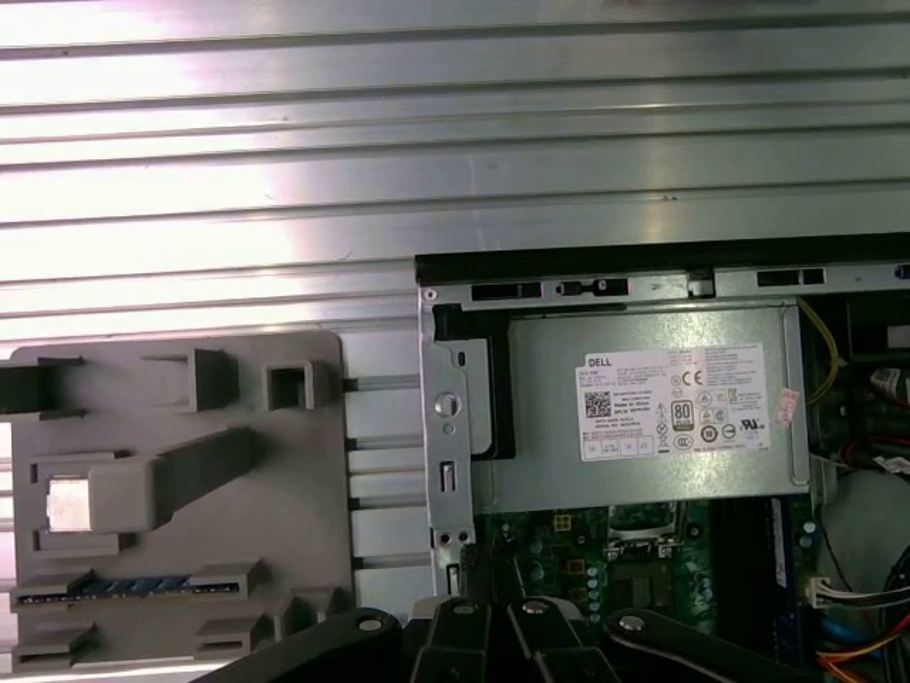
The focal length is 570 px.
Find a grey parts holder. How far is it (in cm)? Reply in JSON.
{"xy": [219, 544], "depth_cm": 37.0}
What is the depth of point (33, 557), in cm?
36.3
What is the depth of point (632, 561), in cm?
36.2
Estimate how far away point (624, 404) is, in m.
0.225
